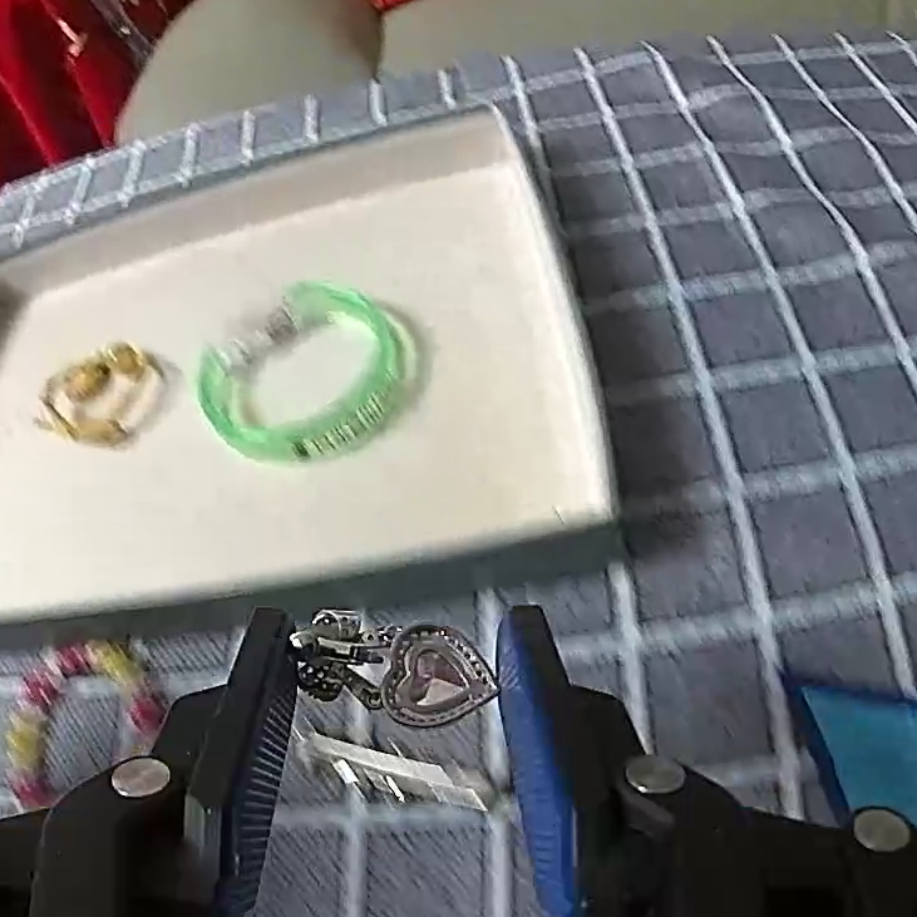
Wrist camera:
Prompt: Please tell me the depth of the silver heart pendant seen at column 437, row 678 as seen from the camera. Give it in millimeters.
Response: About 123 mm.

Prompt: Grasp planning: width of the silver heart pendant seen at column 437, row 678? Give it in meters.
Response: About 0.018 m.

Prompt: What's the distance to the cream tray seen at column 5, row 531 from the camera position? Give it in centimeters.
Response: About 28.6 cm.

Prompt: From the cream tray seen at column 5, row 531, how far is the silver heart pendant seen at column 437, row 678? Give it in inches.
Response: About 9.1 in.

